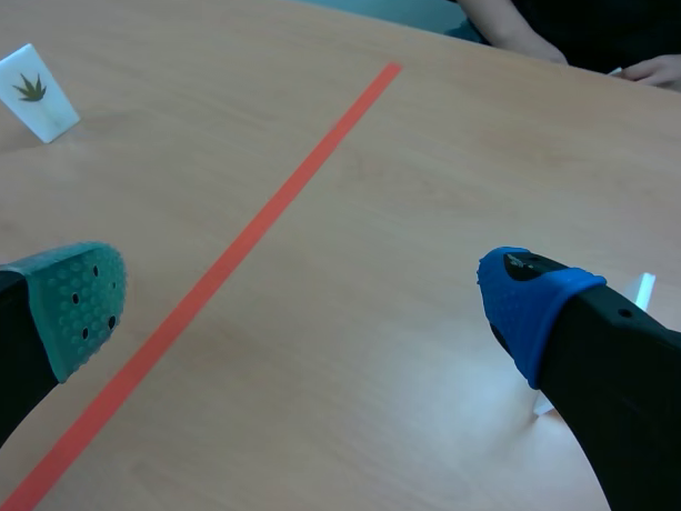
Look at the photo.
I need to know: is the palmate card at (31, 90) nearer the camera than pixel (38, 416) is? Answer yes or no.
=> No
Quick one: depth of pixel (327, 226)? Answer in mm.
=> 423 mm, roughly.
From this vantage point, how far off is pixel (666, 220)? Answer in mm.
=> Its depth is about 414 mm.
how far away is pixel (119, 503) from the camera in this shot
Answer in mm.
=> I'd estimate 287 mm.
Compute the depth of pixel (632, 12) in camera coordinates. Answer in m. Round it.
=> Its depth is about 0.60 m.
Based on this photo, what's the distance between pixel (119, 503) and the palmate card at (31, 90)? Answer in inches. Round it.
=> It comes to 17 in.
